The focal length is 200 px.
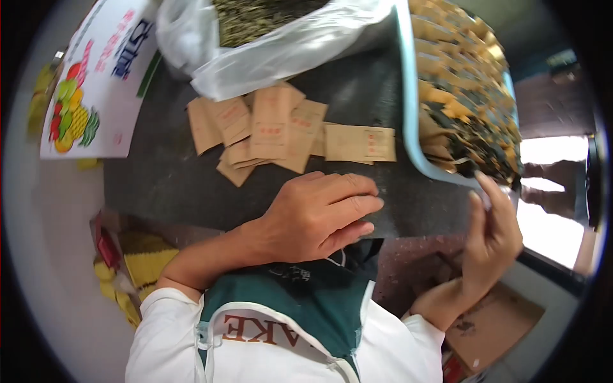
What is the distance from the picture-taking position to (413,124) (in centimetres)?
19.1

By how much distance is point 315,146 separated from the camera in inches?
10.80

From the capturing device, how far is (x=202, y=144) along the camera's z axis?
288 mm

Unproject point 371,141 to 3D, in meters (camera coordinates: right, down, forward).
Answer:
(0.101, -0.062, 0.275)

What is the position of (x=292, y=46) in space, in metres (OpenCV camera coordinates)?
(-0.010, -0.119, 0.140)

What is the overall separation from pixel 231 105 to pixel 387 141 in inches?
9.67

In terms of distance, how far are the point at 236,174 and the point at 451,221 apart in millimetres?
376

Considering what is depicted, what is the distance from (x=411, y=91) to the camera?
0.19 meters

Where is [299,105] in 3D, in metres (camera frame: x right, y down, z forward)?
(-0.006, -0.115, 0.275)

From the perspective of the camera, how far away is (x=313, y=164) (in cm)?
28.9

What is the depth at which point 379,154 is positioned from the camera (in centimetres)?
27.3

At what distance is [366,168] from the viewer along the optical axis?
28.3 cm

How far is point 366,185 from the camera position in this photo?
0.626 ft

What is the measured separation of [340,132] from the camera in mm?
273

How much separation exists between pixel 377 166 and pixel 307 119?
12.5 centimetres
